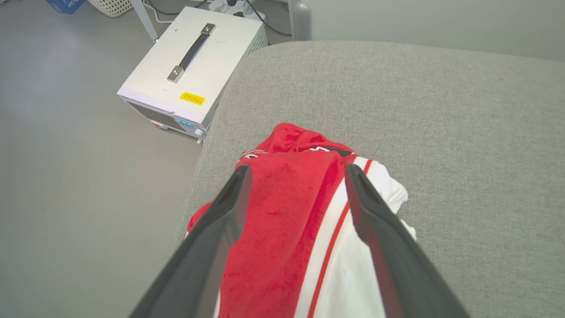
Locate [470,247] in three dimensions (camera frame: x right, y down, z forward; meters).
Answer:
(0.166, 0.078, 0.198)

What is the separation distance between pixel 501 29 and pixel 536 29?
0.193ft

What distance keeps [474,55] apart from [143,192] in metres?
0.823

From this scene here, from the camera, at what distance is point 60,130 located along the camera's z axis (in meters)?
0.859

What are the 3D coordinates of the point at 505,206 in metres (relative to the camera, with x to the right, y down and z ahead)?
(0.206, 0.044, 0.204)

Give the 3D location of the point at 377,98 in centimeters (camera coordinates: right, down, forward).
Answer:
(11.2, -7.2, 27.0)

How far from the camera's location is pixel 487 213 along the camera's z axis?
0.671 ft

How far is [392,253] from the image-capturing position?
0.213ft

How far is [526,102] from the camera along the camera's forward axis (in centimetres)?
24.0

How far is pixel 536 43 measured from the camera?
0.424 m

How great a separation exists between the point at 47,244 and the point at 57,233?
0.044 m

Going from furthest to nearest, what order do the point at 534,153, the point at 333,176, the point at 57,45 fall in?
the point at 57,45, the point at 534,153, the point at 333,176

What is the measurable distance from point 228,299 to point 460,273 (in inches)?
7.60

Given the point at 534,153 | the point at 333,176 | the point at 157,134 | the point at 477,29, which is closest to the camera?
the point at 333,176

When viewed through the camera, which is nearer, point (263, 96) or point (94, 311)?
point (263, 96)

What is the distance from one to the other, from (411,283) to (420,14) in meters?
0.574

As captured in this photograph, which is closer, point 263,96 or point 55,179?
point 263,96

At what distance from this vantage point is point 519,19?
401 millimetres

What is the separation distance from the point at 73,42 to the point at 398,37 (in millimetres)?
1330

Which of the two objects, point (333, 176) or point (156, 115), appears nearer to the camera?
point (333, 176)

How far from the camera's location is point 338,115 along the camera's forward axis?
10.60 inches

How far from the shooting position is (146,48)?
928mm

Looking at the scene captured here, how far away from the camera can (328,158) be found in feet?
0.578
